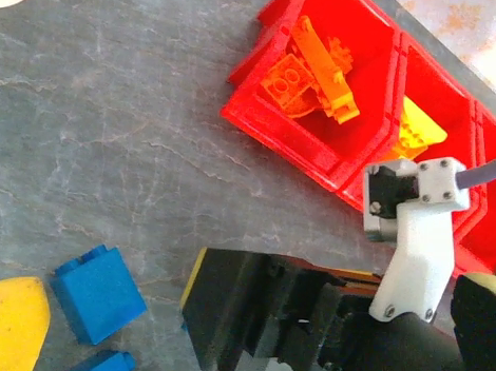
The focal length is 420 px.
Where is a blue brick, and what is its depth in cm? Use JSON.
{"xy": [95, 290], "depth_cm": 21.4}
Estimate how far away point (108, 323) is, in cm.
21.2
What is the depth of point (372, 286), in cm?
19.5
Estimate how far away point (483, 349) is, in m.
0.08
